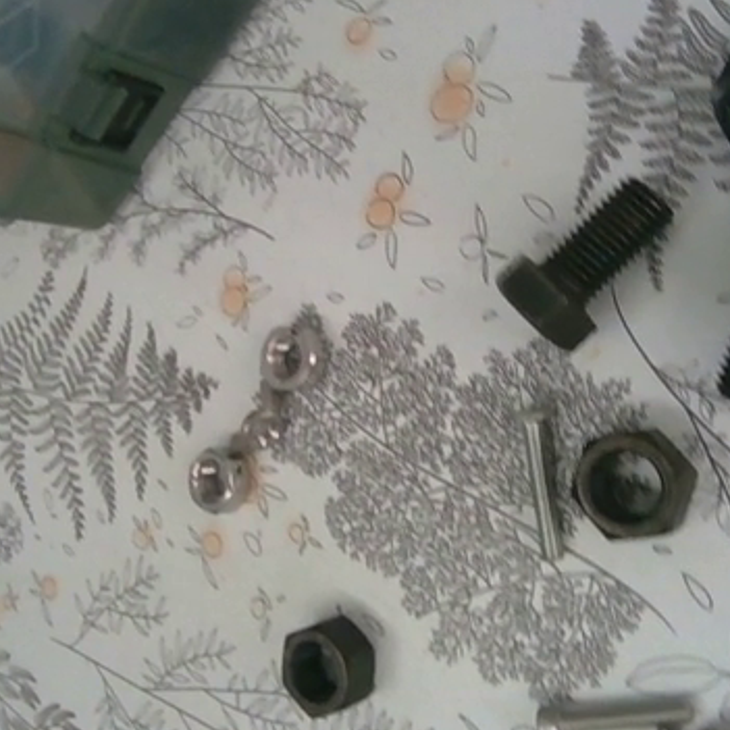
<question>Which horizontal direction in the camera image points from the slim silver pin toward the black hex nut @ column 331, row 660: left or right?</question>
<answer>left</answer>
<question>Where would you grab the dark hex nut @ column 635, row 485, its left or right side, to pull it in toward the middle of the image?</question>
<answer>left</answer>
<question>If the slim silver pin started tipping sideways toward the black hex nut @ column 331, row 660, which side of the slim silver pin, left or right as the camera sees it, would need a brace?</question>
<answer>left</answer>
